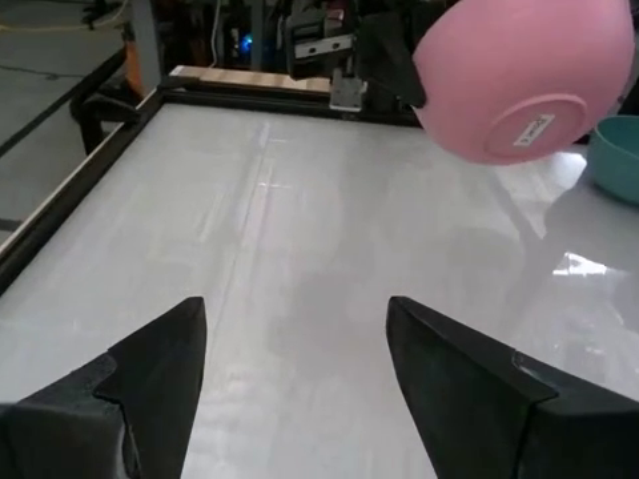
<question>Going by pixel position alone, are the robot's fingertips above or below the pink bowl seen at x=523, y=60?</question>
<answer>below</answer>
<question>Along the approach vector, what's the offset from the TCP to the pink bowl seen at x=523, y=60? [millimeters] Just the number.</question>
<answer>192</answer>
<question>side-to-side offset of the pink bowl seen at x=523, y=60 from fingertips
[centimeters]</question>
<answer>right: 15.5</answer>
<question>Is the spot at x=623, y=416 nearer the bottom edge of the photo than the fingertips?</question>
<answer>yes</answer>
